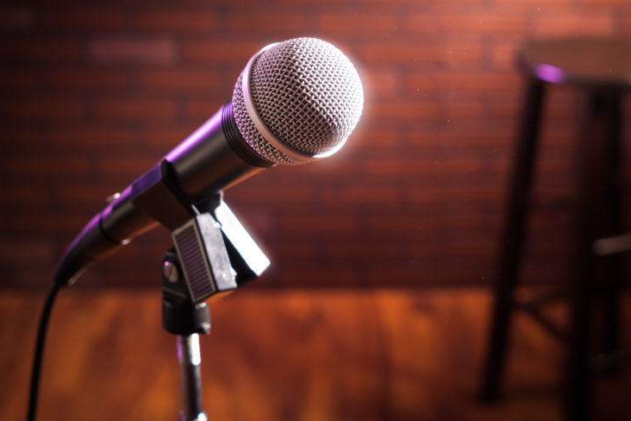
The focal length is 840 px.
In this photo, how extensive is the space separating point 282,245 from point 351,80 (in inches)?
74.9

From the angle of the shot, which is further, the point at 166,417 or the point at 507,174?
the point at 507,174

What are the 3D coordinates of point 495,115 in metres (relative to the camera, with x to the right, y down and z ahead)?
(0.54, -0.29, 2.51)

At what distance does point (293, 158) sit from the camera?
77cm

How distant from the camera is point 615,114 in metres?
1.93

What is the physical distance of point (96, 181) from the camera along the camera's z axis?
2616 mm

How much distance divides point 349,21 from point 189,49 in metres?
0.48

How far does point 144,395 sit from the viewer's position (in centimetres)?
219

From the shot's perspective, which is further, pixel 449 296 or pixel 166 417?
pixel 449 296

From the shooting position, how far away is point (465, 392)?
7.13 ft

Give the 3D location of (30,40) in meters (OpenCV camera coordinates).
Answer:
(-0.83, -0.50, 2.51)

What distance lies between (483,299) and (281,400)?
0.80m

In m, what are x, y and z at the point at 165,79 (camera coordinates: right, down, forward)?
(-0.45, -0.39, 2.52)

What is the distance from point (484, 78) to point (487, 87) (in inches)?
1.2

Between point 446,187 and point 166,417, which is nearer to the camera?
point 166,417

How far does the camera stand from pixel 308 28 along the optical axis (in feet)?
7.99

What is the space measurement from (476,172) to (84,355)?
1.26 meters

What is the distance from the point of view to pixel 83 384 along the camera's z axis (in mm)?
2247

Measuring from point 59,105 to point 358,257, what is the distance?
1023 mm

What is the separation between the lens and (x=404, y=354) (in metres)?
2.36

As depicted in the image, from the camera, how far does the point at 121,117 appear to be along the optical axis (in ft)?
8.42
